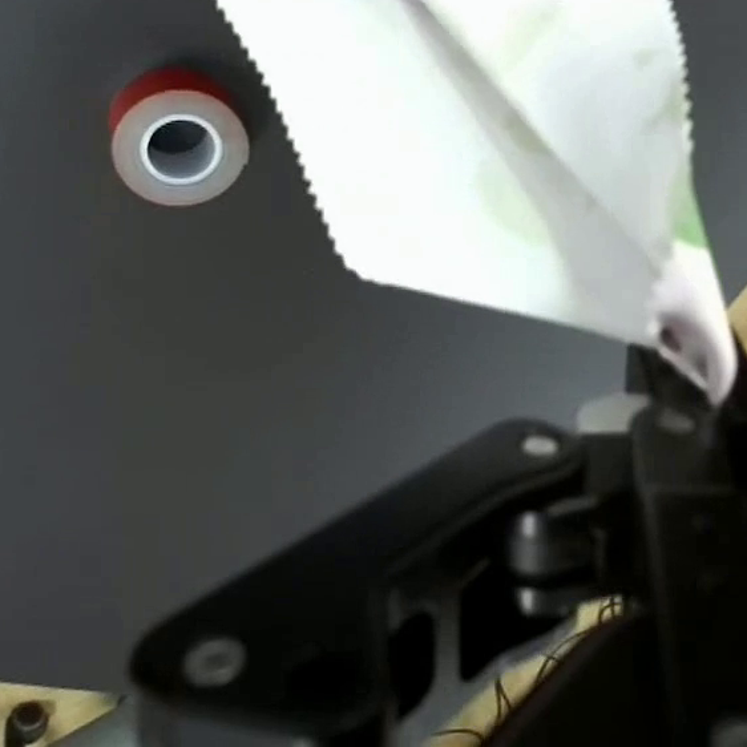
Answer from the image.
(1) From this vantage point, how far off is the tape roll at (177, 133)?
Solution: 40 centimeters
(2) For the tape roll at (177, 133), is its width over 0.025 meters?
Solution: yes
